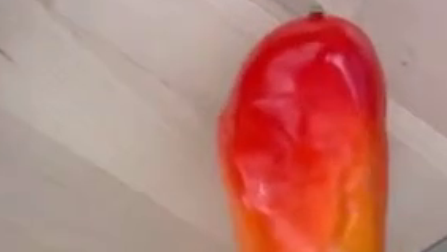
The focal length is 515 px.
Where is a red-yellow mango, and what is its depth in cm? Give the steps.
Location: (306, 165)
Opposite edges: (220, 171), (386, 162)
Size in the image = √((386 - 220)² + (171 - 162)²) = 166 px
True size ≈ 5.9 cm
Distance from the camera = focal length × true size / size in the image = 515 × 5.9 / 166 = 18.3 cm
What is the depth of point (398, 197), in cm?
22.8
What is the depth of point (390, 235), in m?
0.233
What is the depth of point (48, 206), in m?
0.237
